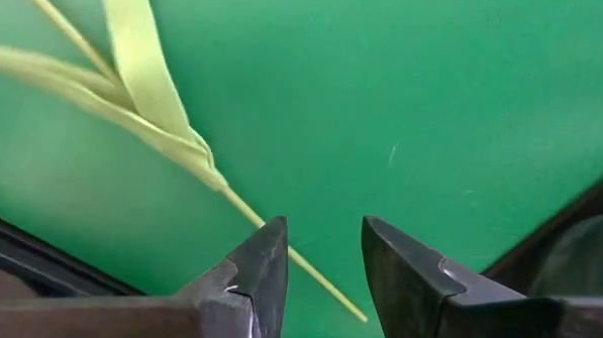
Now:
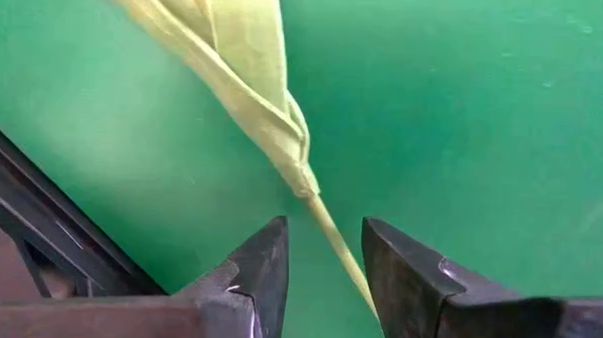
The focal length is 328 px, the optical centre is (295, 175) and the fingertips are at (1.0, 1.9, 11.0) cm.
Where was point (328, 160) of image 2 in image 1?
[228, 155]
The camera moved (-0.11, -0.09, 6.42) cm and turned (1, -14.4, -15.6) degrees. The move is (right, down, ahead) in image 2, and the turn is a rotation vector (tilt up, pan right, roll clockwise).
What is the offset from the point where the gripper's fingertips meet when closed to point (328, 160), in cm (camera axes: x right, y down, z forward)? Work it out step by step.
Match in image 1: (228, 155)
Lens distortion: small, but there's too little parallax to triangulate reliably
Depth ≈ 11.5 cm
Right of the camera = (x - centre x) · depth / focal length = (328 - 295) · 11.5 / 328 = 1.2 cm
Down from the camera = (y - centre y) · depth / focal length = (160 - 175) · 11.5 / 328 = -0.5 cm
Offset = (right, down, depth) - fingertips = (1.2, -0.5, 11.5) - (1.0, 1.9, 11.0) = (0.2, -2.4, 0.5) cm
Between the fingers? no
